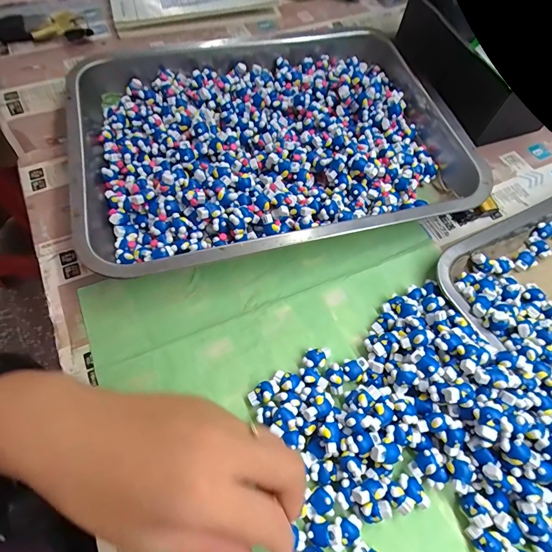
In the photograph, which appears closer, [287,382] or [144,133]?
[287,382]

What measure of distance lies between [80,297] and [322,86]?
12.30 inches

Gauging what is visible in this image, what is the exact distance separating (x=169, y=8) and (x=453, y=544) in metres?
0.558

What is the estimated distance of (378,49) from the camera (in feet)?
1.323

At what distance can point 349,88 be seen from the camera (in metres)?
0.355

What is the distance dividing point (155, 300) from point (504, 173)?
14.58 inches

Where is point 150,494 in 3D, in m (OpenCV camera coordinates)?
(-0.052, 0.089, 0.141)

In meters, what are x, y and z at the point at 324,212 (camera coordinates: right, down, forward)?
(0.041, -0.053, 0.299)

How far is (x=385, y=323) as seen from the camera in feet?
0.891

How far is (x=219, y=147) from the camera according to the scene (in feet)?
1.013

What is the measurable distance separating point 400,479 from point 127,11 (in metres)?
0.507

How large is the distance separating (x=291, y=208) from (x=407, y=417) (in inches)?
7.09

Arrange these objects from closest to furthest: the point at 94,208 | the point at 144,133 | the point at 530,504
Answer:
the point at 530,504 → the point at 94,208 → the point at 144,133

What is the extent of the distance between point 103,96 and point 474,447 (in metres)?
0.440

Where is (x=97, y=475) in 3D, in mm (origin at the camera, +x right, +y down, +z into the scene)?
(-77, 86, 147)

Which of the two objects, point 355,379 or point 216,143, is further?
point 216,143

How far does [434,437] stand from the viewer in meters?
0.239

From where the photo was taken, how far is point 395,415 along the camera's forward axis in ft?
0.755

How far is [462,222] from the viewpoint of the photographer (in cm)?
33.9

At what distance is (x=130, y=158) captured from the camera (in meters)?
0.317

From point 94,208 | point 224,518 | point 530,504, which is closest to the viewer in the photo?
point 224,518

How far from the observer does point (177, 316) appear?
272 mm

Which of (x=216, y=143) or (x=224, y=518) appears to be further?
(x=216, y=143)
